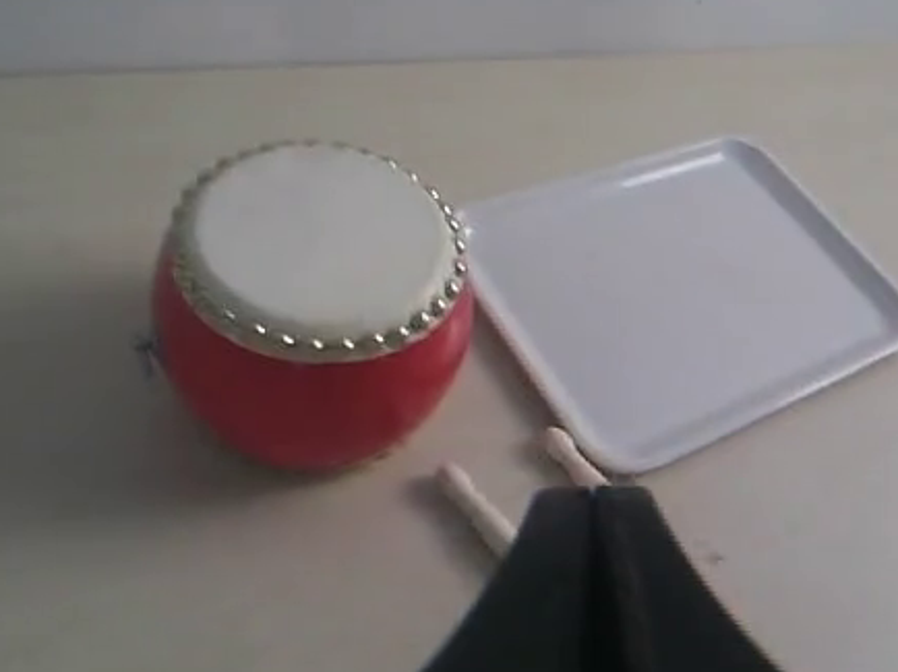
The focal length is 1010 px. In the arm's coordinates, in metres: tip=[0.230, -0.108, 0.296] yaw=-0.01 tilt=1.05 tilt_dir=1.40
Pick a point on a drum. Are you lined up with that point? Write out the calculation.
Drum: pixel (317, 307)
Going straight down, the gripper lands: below the picture
Offset right in the picture ≈ -0.047 m
Offset up in the picture ≈ 0.197 m
Picture right, in the arm's axes = (cos(yaw), sin(yaw)) = (cos(-0.01), sin(-0.01)) = (1.000, -0.010)
Picture up, in the arm's axes = (-sin(yaw), cos(yaw)) = (0.010, 1.000)
Move = offset right · picture right + offset up · picture up = -0.047 · (1.000, -0.010) + 0.197 · (0.010, 1.000) = (-0.045, 0.197) m
New position = tip + move = (0.230, -0.108) + (-0.045, 0.197) = (0.185, 0.089) m
Length of the move = √((-0.045)² + 0.197²) = 0.202 m
Lined up (within 0.02 m)? 0.202 ≥ 0.02, so no
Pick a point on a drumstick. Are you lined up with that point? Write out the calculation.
Drumstick: pixel (559, 445)
Going straight down, the gripper lands: below the picture
Offset right in the picture ≈ 0.078 m
Offset up in the picture ≈ 0.206 m
Picture right, in the arm's axes = (cos(yaw), sin(yaw)) = (cos(-0.01), sin(-0.01)) = (1.000, -0.010)
Picture up, in the arm's axes = (-sin(yaw), cos(yaw)) = (0.010, 1.000)
Move = offset right · picture right + offset up · picture up = 0.078 · (1.000, -0.010) + 0.206 · (0.010, 1.000) = (0.080, 0.205) m
New position = tip + move = (0.230, -0.108) + (0.080, 0.205) = (0.310, 0.097) m
Length of the move = √(0.080² + 0.205²) = 0.220 m
Lined up (within 0.02 m)? 0.220 ≥ 0.02, so no
